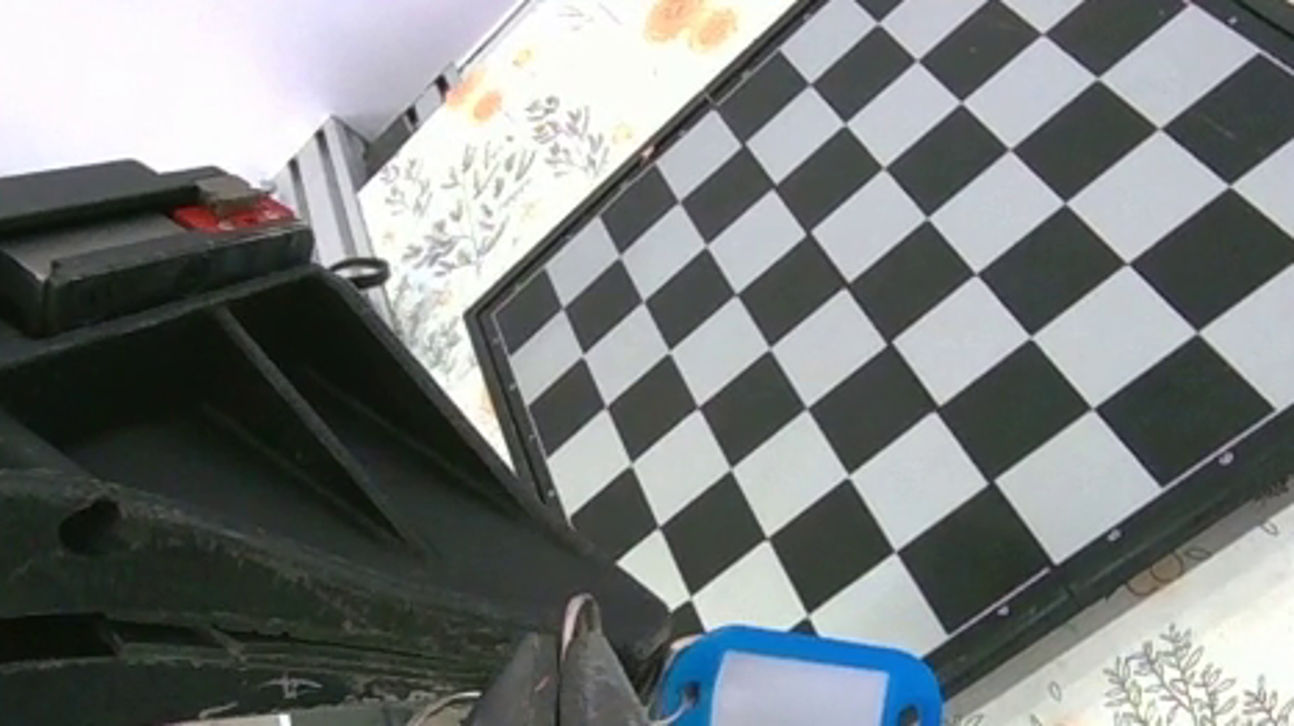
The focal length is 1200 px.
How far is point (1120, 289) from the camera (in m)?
0.369
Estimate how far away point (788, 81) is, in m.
0.512
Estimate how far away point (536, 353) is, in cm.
54.9
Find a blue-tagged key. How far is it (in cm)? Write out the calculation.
Location: (766, 694)
Opposite edges: (666, 677), (939, 721)
Size in pixels = √((939 - 666)² + (721 - 677)²) = 277 px
Real size ≈ 4.0 cm
Depth = focal length × real size / size in pixels = 1200 × 4.0 / 277 = 17.3 cm
